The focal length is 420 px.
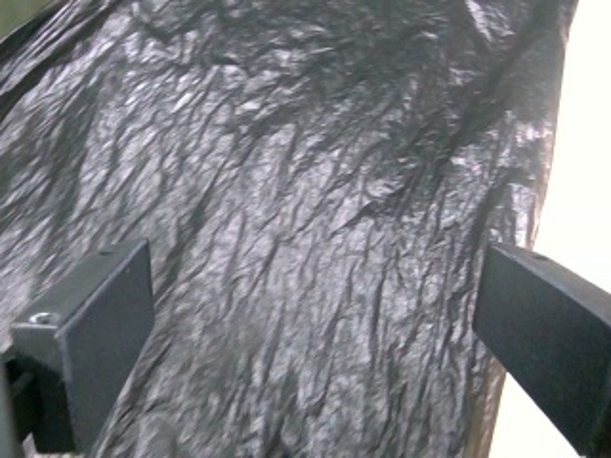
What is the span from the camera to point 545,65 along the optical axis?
0.675 ft

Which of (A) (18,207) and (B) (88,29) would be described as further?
(B) (88,29)

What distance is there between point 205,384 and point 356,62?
0.15 m

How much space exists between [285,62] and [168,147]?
0.07m

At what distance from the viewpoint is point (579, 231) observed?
0.16 metres

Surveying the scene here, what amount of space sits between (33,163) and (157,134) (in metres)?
0.05

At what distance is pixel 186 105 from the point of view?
0.17 metres

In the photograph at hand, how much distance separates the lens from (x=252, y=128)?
0.17m

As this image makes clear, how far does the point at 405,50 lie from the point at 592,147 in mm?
92

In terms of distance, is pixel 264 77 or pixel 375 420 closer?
pixel 375 420

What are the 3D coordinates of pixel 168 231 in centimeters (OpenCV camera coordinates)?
(-4.8, 0.1, 14.2)

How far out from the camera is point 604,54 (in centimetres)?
21.8

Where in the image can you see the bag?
(298,144)

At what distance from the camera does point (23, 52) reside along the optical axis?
0.553ft

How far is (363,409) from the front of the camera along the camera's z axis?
125 millimetres

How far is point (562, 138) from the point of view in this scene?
0.19 meters

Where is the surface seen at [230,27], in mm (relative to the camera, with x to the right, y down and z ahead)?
(-36, -96, 195)
